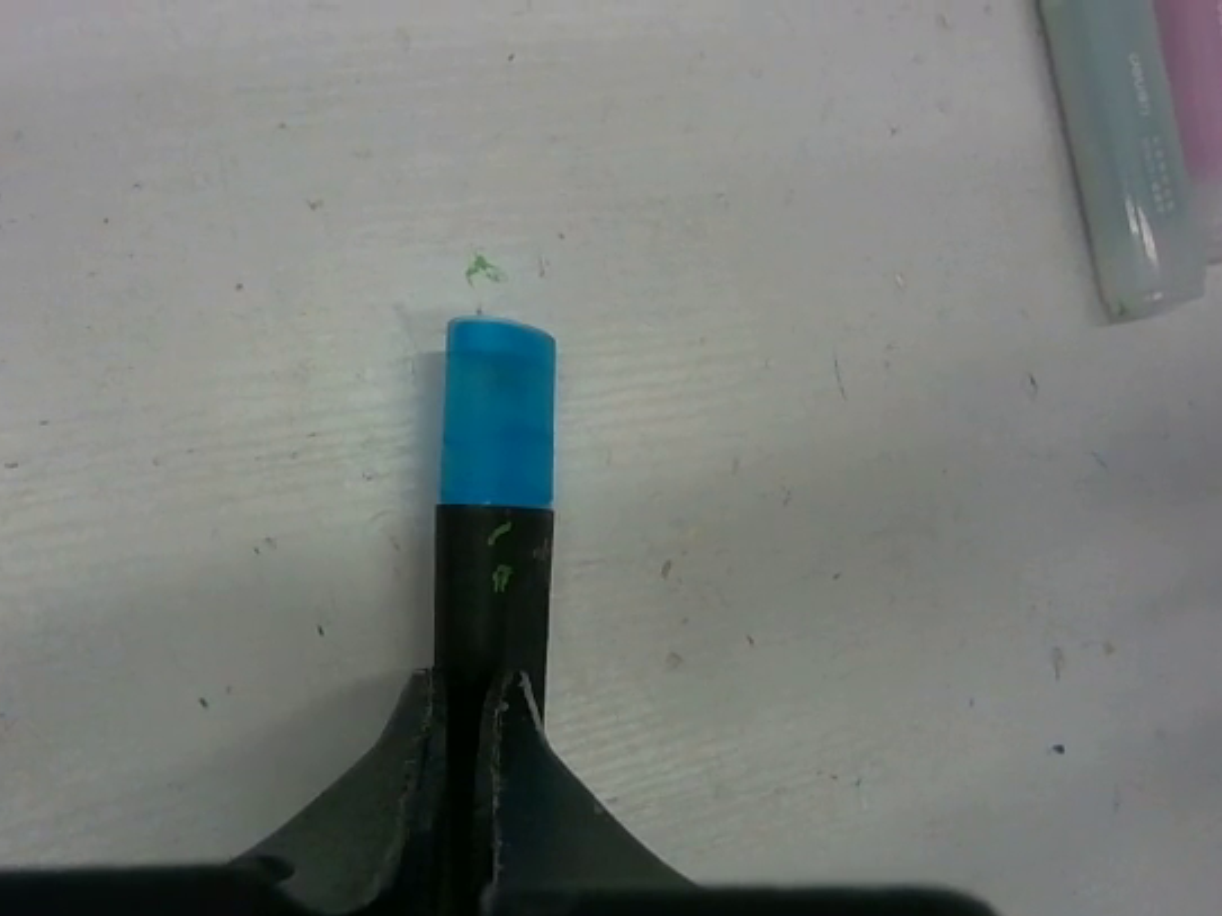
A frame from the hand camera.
In the real world, the longest dimension of the blue pen cap is about 1.2 inches.
The blue pen cap is approximately 0.8 inches in width.
Depth comparison of the mint pen and the blue pen cap: the farther is the mint pen.
